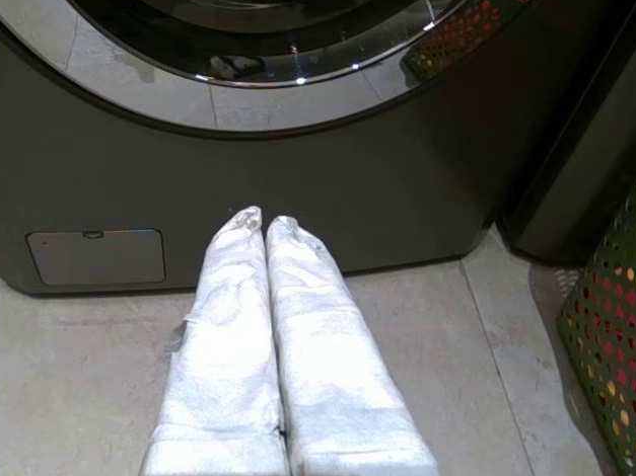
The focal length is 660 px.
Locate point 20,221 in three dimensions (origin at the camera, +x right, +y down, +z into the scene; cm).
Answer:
(-34.0, -2.2, 70.9)

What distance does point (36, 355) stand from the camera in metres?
0.788

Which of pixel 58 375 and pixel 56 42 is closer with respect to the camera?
pixel 56 42

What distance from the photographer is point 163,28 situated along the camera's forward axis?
56.7 centimetres

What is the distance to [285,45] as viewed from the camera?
61.0cm

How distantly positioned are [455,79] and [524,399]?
41.1 cm

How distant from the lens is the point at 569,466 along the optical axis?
0.808 metres

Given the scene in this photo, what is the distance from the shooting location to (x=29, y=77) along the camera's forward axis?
0.563 m

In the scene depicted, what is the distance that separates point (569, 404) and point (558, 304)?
15.2cm

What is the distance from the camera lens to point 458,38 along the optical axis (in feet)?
2.119

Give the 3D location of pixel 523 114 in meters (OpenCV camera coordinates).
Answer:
(0.214, -0.132, 0.763)

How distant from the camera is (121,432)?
2.442 ft

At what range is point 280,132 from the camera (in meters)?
0.669

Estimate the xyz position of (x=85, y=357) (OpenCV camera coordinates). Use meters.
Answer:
(-0.297, 0.150, 0.797)

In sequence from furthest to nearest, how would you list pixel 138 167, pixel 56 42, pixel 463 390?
pixel 463 390
pixel 138 167
pixel 56 42

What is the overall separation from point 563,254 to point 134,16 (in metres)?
0.682

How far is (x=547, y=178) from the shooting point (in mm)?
892

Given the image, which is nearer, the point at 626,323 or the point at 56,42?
the point at 56,42

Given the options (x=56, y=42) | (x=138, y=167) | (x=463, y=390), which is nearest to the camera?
(x=56, y=42)

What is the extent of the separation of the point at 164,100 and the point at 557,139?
0.490 metres

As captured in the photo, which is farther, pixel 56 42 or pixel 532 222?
pixel 532 222

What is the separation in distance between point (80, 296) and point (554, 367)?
625mm

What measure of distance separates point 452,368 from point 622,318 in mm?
202
